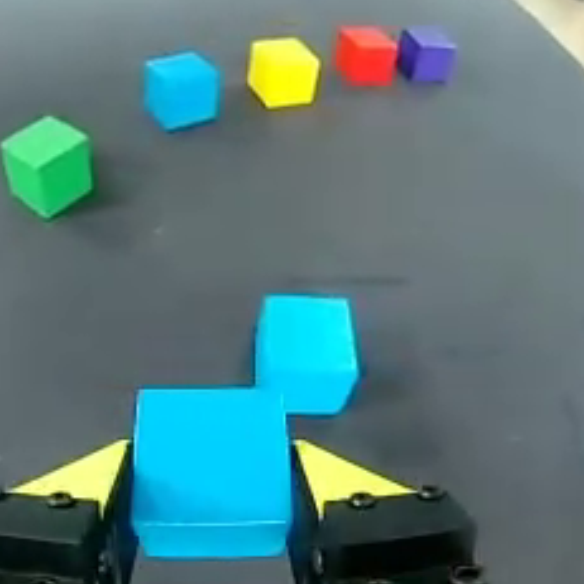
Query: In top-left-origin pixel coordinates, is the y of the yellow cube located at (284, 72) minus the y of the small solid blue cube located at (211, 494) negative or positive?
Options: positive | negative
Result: negative
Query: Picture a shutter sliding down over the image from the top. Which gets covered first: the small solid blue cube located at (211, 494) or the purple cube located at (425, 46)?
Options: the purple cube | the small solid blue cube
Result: the purple cube
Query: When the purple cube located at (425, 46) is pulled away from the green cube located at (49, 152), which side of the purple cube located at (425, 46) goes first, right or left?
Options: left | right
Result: right
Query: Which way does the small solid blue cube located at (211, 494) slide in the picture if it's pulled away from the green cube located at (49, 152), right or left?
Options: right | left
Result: right
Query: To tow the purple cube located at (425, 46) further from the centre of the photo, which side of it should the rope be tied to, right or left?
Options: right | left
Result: right
